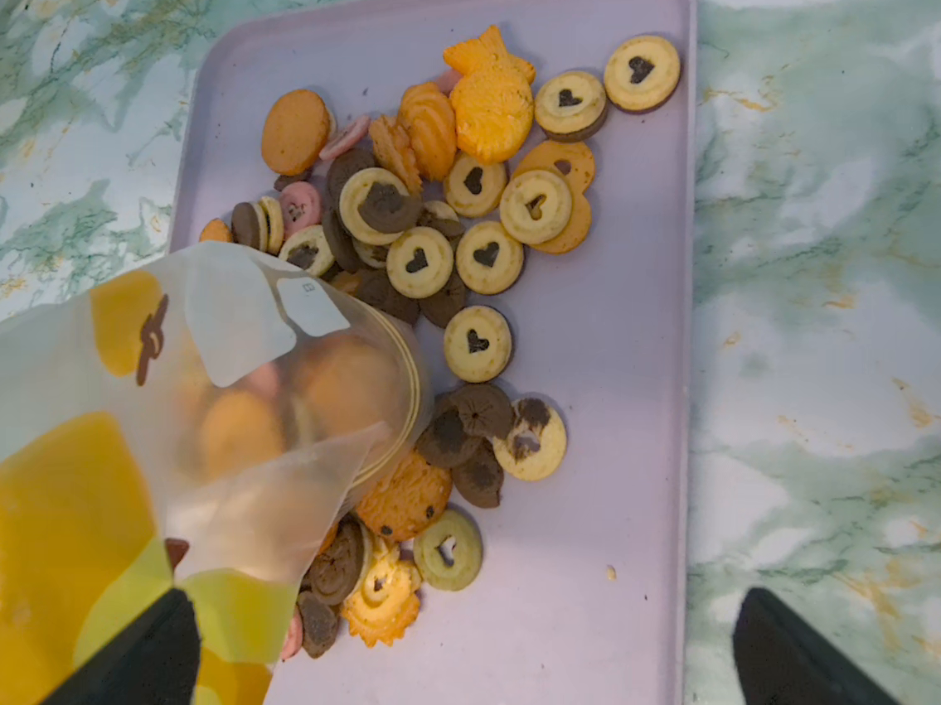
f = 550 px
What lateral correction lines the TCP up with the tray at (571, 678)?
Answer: Something like 4.4cm right.
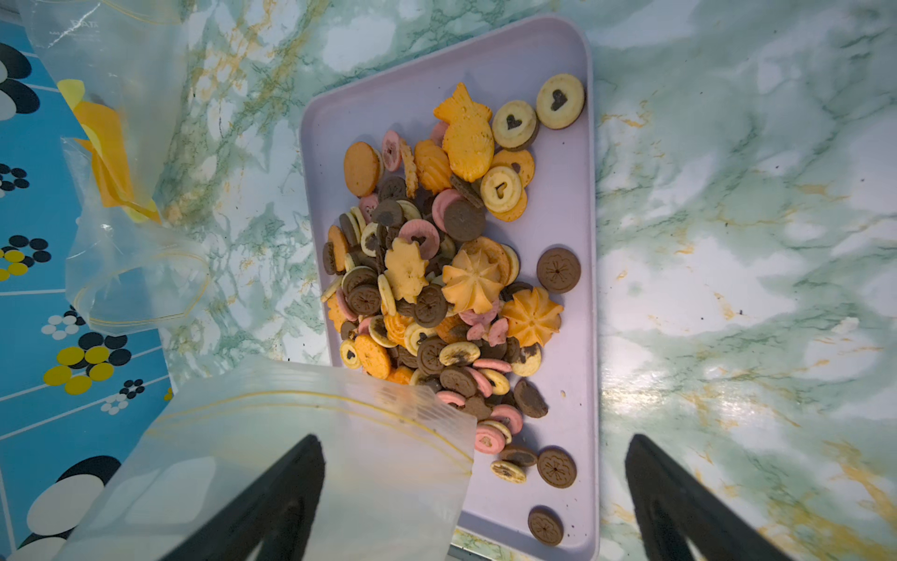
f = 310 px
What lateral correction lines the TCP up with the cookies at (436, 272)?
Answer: Something like 2.4cm left.
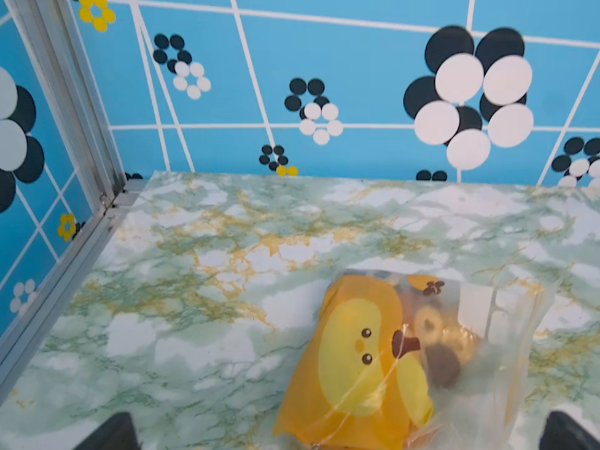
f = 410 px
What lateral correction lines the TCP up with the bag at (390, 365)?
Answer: Something like 4.5cm right.
